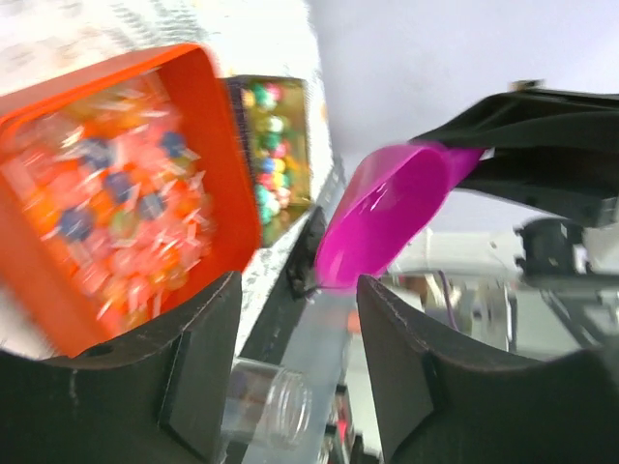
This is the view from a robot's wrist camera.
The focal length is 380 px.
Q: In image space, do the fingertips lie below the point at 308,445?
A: No
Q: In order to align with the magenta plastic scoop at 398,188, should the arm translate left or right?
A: Right
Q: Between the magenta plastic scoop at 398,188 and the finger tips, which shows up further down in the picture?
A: The finger tips
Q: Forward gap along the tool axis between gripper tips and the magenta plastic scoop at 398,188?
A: Around 0.093 metres
